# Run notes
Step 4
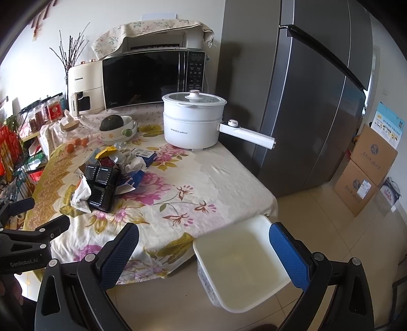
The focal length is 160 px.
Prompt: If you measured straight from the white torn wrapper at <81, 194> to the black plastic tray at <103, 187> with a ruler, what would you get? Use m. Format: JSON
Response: {"estimate_m": 0.060}

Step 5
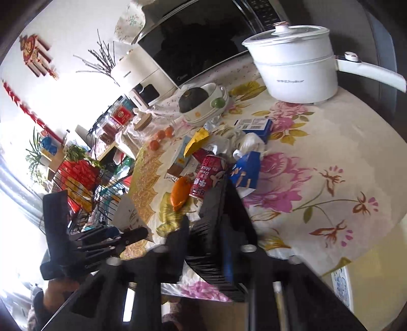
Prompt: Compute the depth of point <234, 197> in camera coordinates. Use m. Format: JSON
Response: {"estimate_m": 0.151}

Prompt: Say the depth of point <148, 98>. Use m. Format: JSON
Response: {"estimate_m": 0.593}

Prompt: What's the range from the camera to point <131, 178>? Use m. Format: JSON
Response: {"estimate_m": 0.567}

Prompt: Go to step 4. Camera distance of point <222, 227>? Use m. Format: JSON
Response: {"estimate_m": 0.330}

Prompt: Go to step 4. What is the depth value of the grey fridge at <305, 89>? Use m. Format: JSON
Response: {"estimate_m": 0.404}

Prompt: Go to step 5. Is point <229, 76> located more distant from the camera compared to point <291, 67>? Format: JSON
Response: {"estimate": true}

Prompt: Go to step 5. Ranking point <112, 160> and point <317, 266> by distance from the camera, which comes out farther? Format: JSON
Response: {"estimate": "point <112, 160>"}

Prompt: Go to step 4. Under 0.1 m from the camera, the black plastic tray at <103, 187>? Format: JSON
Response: {"estimate": false}

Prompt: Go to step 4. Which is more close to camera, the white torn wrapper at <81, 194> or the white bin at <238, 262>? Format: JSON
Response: {"estimate": "white torn wrapper"}

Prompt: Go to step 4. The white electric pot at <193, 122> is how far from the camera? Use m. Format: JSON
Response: {"estimate_m": 0.478}

